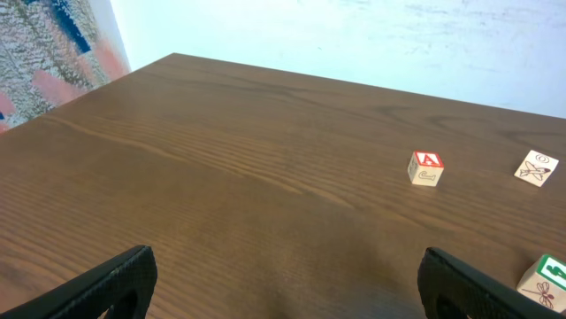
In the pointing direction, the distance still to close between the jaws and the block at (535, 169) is 0.242 m.
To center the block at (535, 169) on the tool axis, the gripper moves 0.312 m to the right and 0.095 m down.
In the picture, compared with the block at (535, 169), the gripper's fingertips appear lower.
